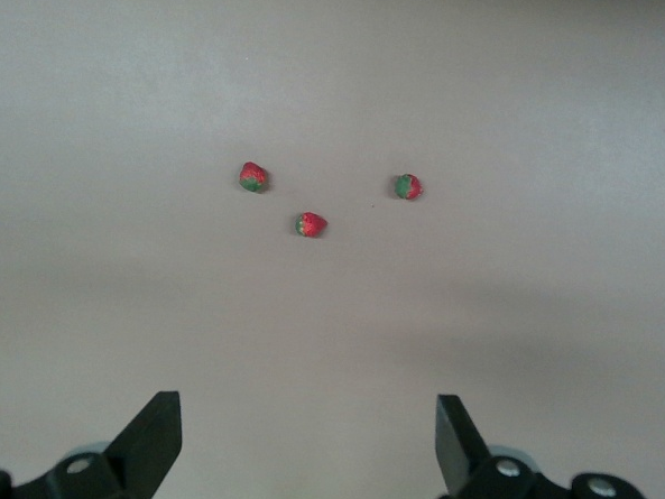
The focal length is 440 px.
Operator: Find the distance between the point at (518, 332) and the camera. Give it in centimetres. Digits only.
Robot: 59.8
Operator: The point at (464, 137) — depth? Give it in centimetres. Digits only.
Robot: 55.1
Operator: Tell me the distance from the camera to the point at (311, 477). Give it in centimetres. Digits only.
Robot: 65.8
